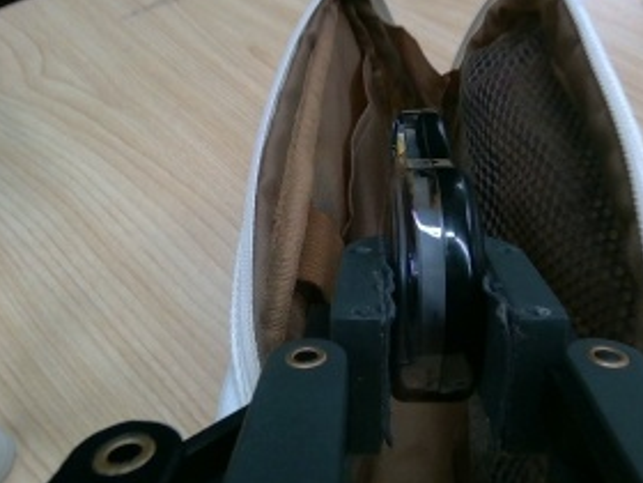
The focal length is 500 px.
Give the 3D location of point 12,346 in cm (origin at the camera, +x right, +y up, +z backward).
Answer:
(-12.7, -4.4, -22.4)

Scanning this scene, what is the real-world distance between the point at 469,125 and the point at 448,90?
33 millimetres

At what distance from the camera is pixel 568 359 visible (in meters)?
0.065

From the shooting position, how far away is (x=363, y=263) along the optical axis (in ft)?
0.300

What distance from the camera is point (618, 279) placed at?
11.0 centimetres

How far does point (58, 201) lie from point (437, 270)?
0.786 ft

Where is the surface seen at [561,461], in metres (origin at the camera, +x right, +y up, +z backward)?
(0.034, -0.031, -0.066)

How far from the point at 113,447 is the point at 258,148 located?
0.253 feet

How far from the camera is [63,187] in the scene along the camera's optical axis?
10.82 inches

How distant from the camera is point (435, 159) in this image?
0.102m

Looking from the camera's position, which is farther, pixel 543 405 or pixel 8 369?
pixel 8 369

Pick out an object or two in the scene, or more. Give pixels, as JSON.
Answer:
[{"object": "mesh pocket", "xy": [556, 169]}]

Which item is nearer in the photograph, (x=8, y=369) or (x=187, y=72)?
(x=8, y=369)

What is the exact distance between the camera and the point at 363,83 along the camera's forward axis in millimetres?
200

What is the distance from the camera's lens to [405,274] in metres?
0.087

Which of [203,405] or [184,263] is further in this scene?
[184,263]

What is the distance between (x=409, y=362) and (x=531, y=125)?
0.107 meters

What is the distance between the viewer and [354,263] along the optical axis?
0.300 feet
